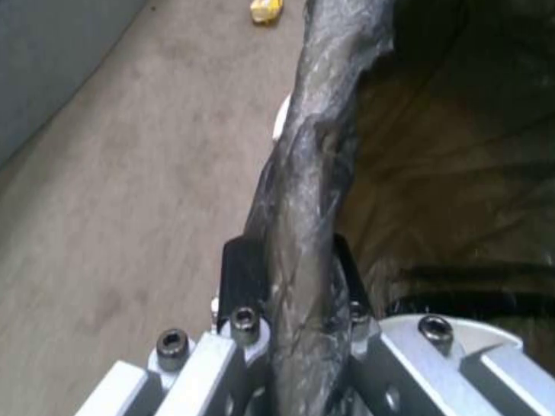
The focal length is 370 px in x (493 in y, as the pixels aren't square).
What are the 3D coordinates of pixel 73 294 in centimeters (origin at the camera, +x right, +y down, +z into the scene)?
(-25.2, 8.0, 43.7)

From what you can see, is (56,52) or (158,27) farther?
(158,27)

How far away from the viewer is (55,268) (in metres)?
0.451

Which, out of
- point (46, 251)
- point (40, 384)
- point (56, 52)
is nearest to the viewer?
point (40, 384)

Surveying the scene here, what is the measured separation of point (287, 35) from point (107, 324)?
64.9 cm

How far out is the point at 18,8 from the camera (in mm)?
528

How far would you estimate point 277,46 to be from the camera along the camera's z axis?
856 millimetres

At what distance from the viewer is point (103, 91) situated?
0.724 meters

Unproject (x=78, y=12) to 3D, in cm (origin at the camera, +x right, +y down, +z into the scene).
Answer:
(-37.0, -27.2, 66.1)

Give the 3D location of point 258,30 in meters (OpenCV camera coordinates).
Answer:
(-0.046, -0.315, 0.887)

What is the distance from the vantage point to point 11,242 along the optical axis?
1.519 feet

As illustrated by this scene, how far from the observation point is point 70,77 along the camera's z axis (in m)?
0.682

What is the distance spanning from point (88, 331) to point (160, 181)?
0.757ft

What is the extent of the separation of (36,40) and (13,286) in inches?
12.69

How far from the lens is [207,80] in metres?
0.767

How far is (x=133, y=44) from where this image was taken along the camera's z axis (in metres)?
0.799

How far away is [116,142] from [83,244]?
19.5cm

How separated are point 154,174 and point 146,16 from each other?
41.2 centimetres

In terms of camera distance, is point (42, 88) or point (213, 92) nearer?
point (42, 88)

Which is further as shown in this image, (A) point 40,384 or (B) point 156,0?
(B) point 156,0

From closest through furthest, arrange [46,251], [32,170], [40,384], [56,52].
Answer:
[40,384]
[46,251]
[32,170]
[56,52]

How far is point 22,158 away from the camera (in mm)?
547

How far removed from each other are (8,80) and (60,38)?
0.126 metres
